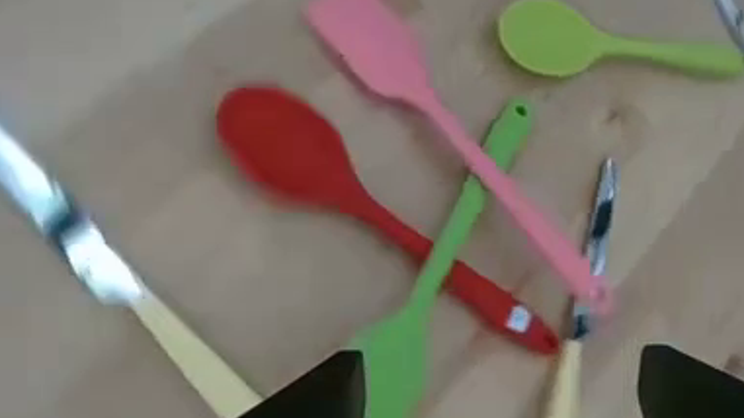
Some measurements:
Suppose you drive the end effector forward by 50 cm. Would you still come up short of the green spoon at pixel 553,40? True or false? False
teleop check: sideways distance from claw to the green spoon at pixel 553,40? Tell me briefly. Just about 5.0 cm to the right.
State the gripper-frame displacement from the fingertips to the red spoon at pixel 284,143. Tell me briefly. Shift 7.6 cm to the left, 1.0 cm up and 16.9 cm forward.
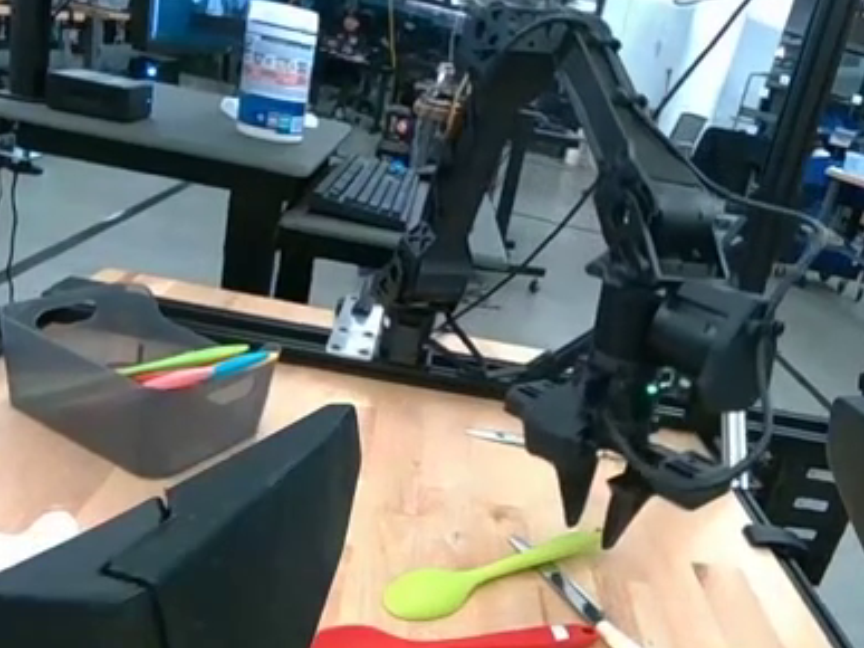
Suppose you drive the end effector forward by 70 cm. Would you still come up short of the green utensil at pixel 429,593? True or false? False
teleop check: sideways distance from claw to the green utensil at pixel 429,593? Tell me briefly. Just about 7.5 cm to the left.
